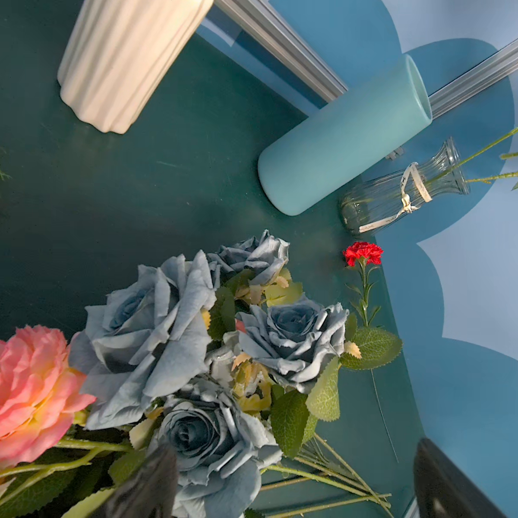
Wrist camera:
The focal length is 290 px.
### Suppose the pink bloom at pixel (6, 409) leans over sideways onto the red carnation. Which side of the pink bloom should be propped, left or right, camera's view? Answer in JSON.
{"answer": "right"}

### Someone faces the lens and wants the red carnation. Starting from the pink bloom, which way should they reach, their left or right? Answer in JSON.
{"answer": "left"}

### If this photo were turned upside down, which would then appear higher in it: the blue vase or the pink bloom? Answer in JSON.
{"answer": "the pink bloom"}

